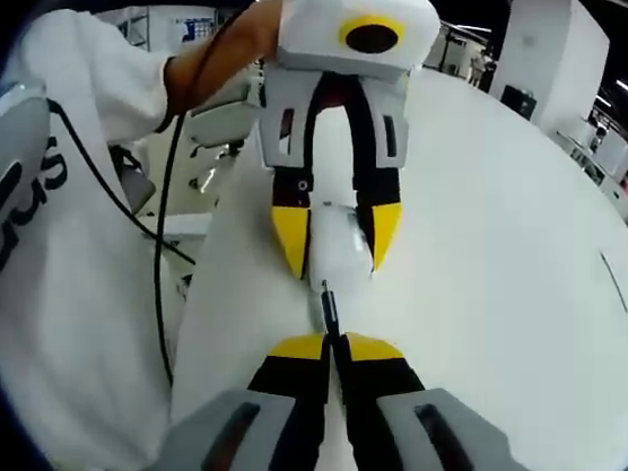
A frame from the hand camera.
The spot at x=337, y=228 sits 14.7 cm from the camera.
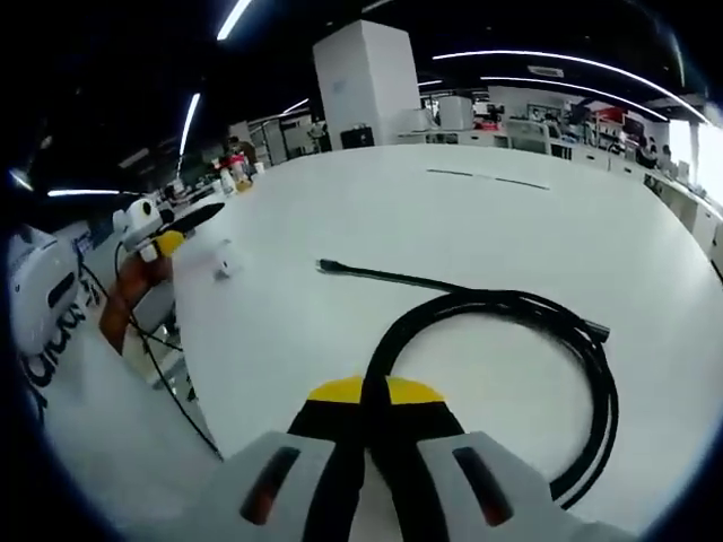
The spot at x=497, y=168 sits 50.3 cm from the camera.
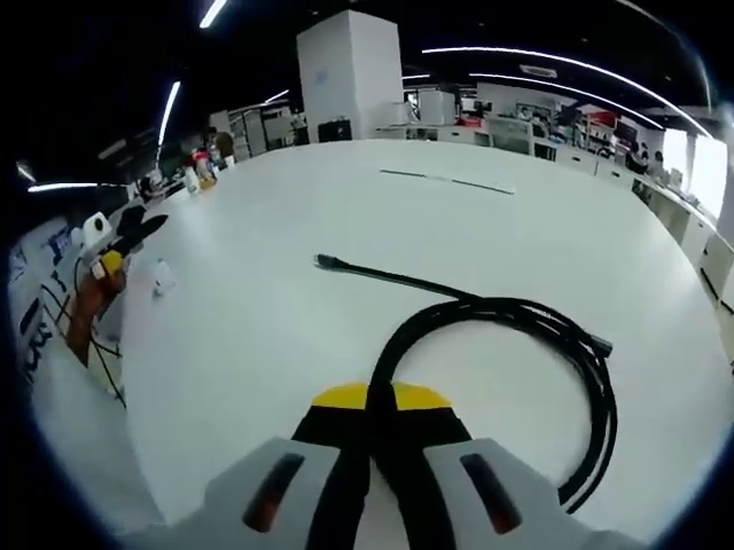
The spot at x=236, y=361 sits 14.8 cm from the camera.
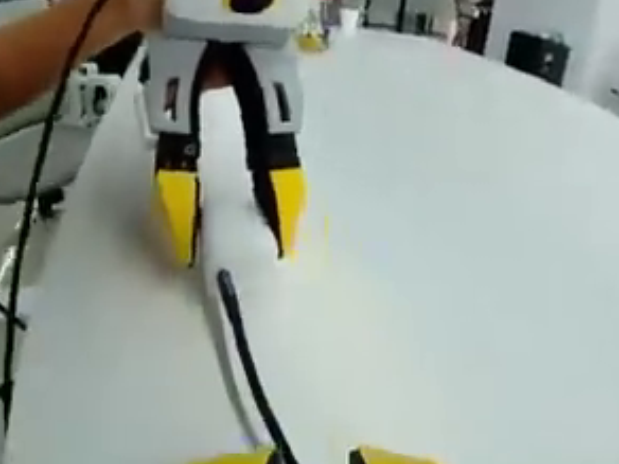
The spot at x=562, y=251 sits 31.2 cm from the camera.
